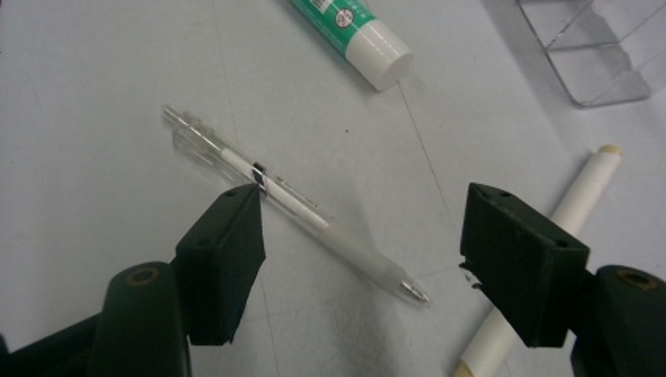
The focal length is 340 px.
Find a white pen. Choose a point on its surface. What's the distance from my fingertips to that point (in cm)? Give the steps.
Where the fingertips would meet: pixel (359, 207), depth ≈ 11.2 cm
White pen: pixel (197, 140), depth ≈ 16.5 cm
Forward = object depth - fingertip depth = 16.5 - 11.2 = 5.3 cm
Right of the fingertips ≈ -7.4 cm
Down from the fingertips ≈ -2.9 cm
Total distance = √(forward² + right² + down²) = √(5.3² + (-7.4)² + (-2.9)²) = 9.6 cm
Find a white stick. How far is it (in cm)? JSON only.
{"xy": [495, 336], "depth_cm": 13.7}
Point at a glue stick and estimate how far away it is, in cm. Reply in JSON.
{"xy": [363, 40], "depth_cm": 17.0}
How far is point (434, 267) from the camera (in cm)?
15.6
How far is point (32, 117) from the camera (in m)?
0.16
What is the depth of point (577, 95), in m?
0.20
